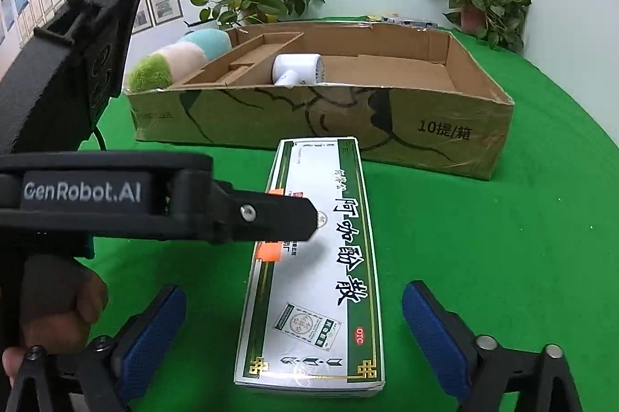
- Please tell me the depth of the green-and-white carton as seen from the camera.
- 123 mm
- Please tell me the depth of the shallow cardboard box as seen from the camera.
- 198 mm
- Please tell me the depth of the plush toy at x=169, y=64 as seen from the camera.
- 278 mm
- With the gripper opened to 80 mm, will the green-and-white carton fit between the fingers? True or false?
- true
